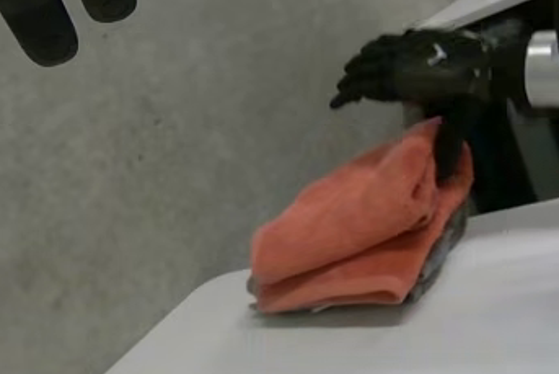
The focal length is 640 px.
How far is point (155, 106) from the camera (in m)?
0.978
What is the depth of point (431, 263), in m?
0.620
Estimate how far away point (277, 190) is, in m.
1.191
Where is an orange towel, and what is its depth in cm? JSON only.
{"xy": [351, 244], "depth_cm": 59.7}
